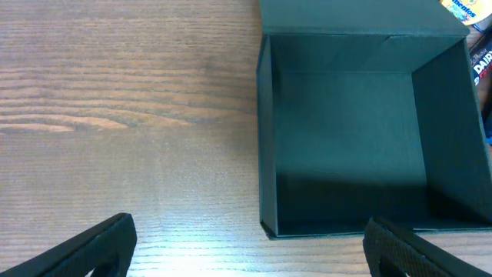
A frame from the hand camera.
Q: Would an arrow drawn from the gripper pointing toward the yellow packet at pixel (469, 16) aim to the right or left?
A: Right
Q: With the camera held level facing south, which way from centre lies the lid, east or west?
A: West
Q: Suppose a fan blew on the lid from the side that faces away from the centre of the picture. Which way would it get pushed, left or right?
A: Left
